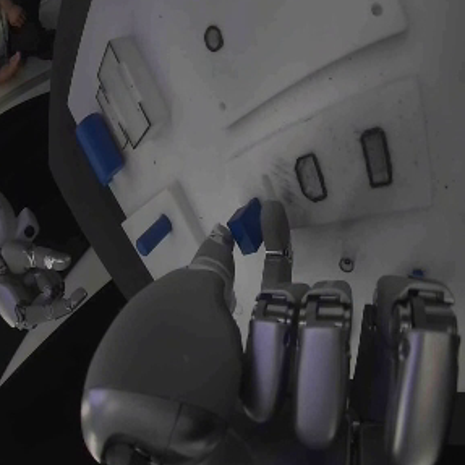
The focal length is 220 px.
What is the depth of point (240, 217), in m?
0.131
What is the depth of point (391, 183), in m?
0.091
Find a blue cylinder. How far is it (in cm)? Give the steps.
Location: (162, 227)
Opposite edges: (139, 250), (169, 220)
Size in pixels = √((169 - 139)² + (250 - 220)²) = 42 px
Physical size ≈ 3.7 cm
Depth = focal length × physical size / size in pixels = 220 × 3.7 / 42 = 19.4 cm
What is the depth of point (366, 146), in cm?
8.9
